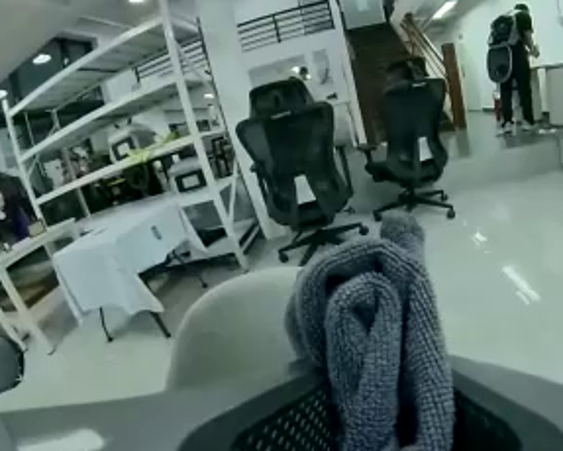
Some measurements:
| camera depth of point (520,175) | 2.05 meters |
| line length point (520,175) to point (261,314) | 2.80 meters |
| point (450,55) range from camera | 3.34 meters |
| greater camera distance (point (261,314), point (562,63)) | Point (562,63) |
